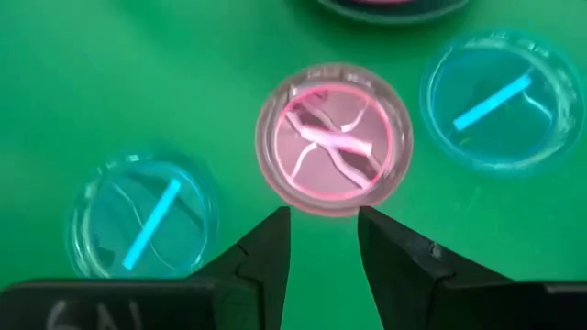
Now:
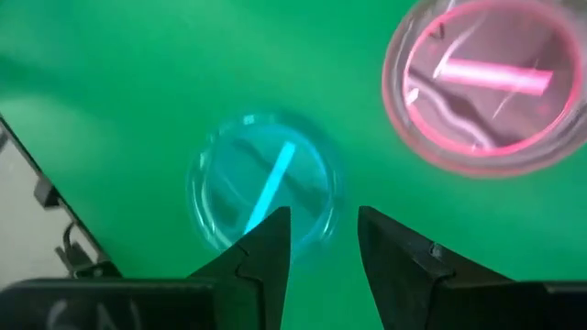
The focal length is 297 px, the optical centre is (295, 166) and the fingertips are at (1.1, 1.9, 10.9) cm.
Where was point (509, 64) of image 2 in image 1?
[346, 133]
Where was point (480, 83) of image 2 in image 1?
[327, 146]
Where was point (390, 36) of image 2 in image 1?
[259, 108]
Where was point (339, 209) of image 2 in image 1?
[213, 242]
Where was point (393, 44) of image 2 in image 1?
[262, 113]
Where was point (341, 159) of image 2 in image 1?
[220, 196]
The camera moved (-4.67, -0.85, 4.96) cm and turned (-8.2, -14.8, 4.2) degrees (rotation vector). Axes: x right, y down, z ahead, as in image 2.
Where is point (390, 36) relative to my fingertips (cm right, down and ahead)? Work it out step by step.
Same point in image 1: (259, 108)
Lens distortion: small
Corrected for the turn = (259, 108) rotated by (8.2, 14.8, -4.2) degrees = (330, 62)
Disparity in x = 330 - 390 = -60 px
Pixels from centre = 330 - 295 = 35 px
Depth = (focal length × move right - pixels from centre × move ahead) / disparity = (297 × (-4.67) - 35 × 4.96) / (-60) = (-1386.99 - 173.6) / (-60) = -1560.59 / (-60) = 26.0 cm
Right of the camera = (x - centre x) × depth / focal length = (390 - 295) × 26.0 / 297 = 8.3 cm
Down from the camera = (y - centre y) × depth / focal length = (36 - 166) × 26.0 / 297 = -11.4 cm
From the fingertips = (right, down, depth) - fingertips = (8.3, -11.4, 26.0) - (1.1, 1.9, 10.9) = (7.2, -13.3, 15.1) cm
Is that point where the fingertips would close? no
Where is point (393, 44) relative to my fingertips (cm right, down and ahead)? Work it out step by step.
Same point in image 1: (262, 113)
Lens distortion: small
Corrected for the turn = (262, 113) rotated by (8.2, 14.8, -4.2) degrees = (334, 67)
Disparity in x = 334 - 393 = -59 px
Pixels from centre = 334 - 295 = 39 px
Depth = (focal length × move right - pixels from centre × move ahead) / disparity = (297 × (-4.67) - 39 × 4.96) / (-59) = (-1386.99 - 193.44) / (-59) = -1580.43 / (-59) = 26.8 cm
Right of the camera = (x - centre x) × depth / focal length = (393 - 295) × 26.8 / 297 = 8.8 cm
Down from the camera = (y - centre y) × depth / focal length = (44 - 166) × 26.8 / 297 = -11.0 cm
From the fingertips = (right, down, depth) - fingertips = (8.8, -11.0, 26.8) - (1.1, 1.9, 10.9) = (7.7, -12.9, 15.9) cm
Is that point where the fingertips would close? no
